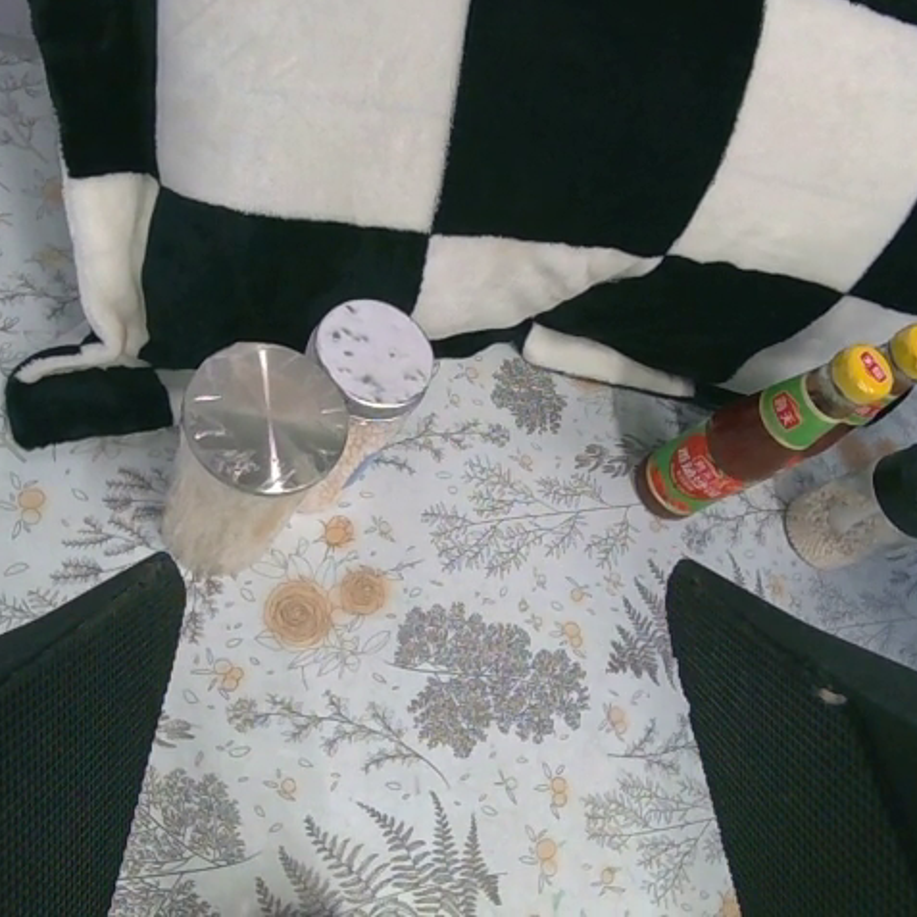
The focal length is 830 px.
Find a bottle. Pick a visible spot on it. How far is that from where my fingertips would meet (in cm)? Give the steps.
Where the fingertips would meet: at (426, 569), depth ≈ 14.9 cm
Bottle: at (748, 441), depth ≈ 50.2 cm
Ahead = object depth - fingertip depth = 50.2 - 14.9 = 35.3 cm
Right of the fingertips ≈ 19.1 cm
Down from the fingertips ≈ -3.3 cm
Total distance = √(ahead² + right² + down²) = √(35.3² + 19.1² + (-3.3)²) = 40.3 cm
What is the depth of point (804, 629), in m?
0.107
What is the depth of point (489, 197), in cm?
41.9
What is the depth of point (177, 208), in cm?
41.6
